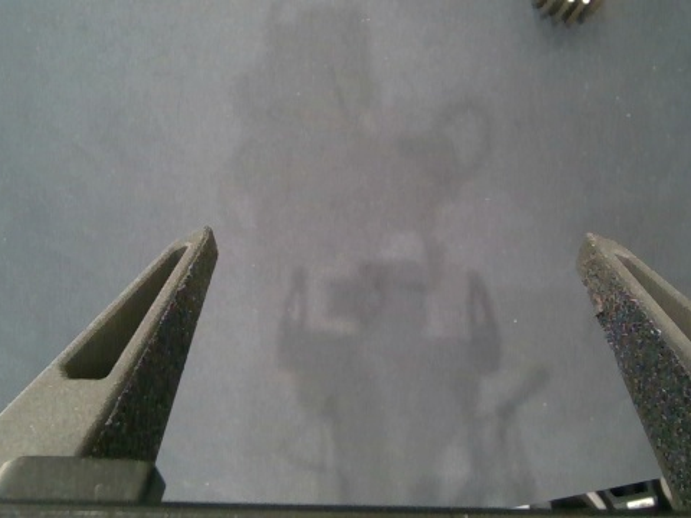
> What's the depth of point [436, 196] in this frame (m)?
0.280 m.
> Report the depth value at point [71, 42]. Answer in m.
0.291 m.
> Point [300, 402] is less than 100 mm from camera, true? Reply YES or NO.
NO.
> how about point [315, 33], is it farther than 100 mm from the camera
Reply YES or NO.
YES.
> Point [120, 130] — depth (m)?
0.290 m.
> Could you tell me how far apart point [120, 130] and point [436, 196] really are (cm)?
19.8 cm.
